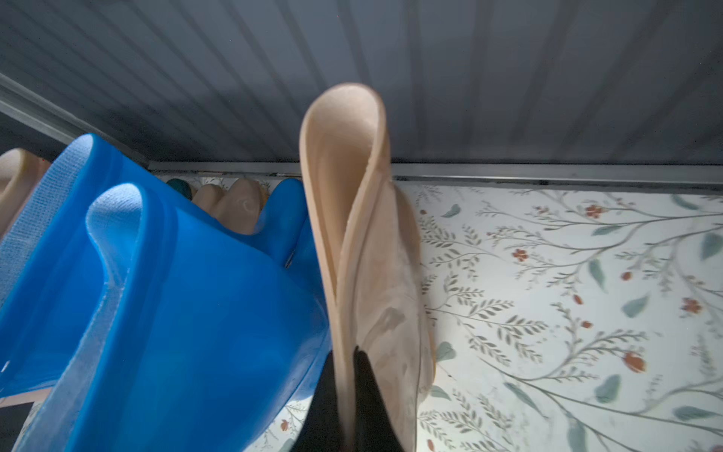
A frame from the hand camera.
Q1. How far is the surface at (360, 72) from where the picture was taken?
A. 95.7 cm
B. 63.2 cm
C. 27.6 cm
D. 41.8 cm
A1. C

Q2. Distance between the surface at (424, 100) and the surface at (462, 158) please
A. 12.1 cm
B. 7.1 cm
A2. A

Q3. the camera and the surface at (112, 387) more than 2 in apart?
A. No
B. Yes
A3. B

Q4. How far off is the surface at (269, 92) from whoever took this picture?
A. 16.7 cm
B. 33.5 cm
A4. B

